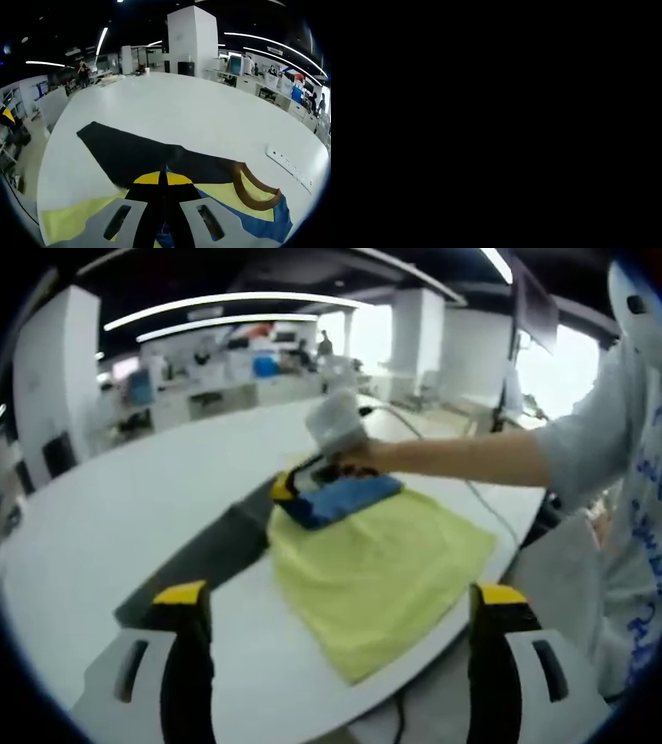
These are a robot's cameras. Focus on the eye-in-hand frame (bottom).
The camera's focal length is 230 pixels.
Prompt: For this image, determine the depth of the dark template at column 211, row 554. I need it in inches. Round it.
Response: Roughly 13 in

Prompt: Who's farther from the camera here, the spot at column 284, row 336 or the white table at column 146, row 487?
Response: The spot at column 284, row 336

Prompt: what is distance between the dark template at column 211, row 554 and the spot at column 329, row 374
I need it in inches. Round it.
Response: Roughly 106 in

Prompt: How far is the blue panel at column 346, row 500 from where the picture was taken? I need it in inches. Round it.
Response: Roughly 18 in

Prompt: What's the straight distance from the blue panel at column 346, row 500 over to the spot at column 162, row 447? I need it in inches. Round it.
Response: Roughly 29 in

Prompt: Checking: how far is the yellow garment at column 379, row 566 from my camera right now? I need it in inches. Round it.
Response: Roughly 13 in

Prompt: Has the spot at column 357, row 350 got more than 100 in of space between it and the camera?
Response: Yep

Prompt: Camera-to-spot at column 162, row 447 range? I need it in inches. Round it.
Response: Roughly 27 in

